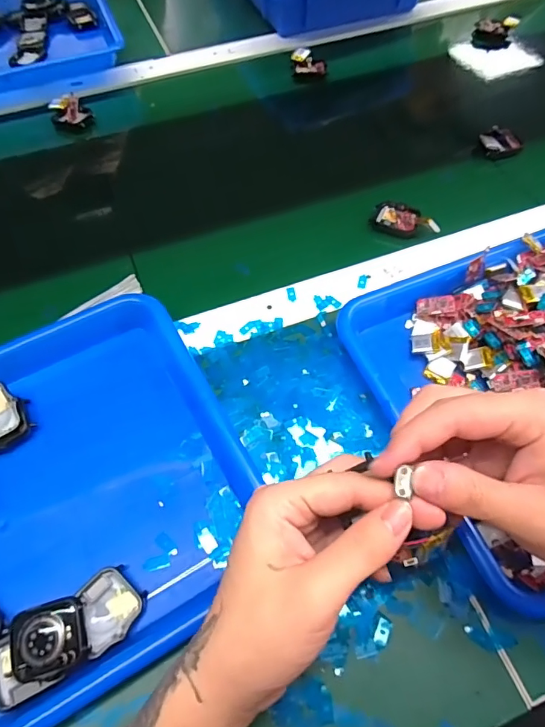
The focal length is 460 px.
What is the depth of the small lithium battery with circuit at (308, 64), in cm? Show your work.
Opposite edges: (291, 62), (325, 62)
True span ≈ 4.5 cm
Apparent span = 325 − 291 = 34 px
Depth = focal length × true span / apparent span = 460 × 4.5 / 34 = 60.9 cm
